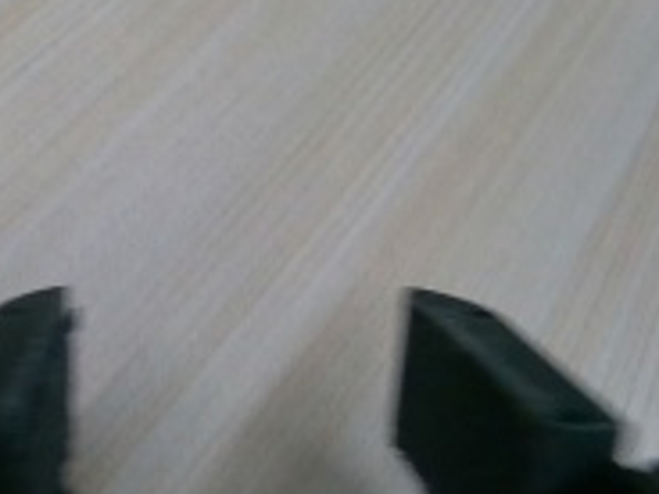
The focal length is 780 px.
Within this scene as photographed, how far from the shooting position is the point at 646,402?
13.8 centimetres

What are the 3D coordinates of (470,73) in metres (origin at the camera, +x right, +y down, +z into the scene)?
(0.028, -0.035, 0.172)

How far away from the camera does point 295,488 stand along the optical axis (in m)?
0.115

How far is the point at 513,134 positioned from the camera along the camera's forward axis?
0.542 ft

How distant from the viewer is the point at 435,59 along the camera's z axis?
0.565 feet

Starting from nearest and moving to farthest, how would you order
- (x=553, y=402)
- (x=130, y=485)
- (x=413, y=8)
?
(x=553, y=402) < (x=130, y=485) < (x=413, y=8)

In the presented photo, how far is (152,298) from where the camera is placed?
12.5 centimetres

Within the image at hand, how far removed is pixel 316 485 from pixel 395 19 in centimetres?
10.4

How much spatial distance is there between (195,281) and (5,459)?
0.068 metres

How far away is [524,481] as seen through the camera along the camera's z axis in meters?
0.074

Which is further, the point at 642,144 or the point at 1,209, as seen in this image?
the point at 642,144

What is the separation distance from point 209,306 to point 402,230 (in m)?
0.039

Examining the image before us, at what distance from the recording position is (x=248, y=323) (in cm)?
12.7

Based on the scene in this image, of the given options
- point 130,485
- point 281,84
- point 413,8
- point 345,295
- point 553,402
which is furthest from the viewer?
point 413,8

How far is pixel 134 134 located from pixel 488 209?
6.7 cm

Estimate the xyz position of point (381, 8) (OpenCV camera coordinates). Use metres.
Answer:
(0.010, -0.051, 0.177)

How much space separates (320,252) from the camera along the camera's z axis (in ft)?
0.455

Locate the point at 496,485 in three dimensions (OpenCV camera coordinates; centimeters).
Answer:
(1.6, 2.3, 7.9)

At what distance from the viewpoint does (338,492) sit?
11.6cm

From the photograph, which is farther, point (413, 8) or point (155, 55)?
point (413, 8)

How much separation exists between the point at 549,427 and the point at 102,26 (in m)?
0.121

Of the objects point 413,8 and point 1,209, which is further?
point 413,8
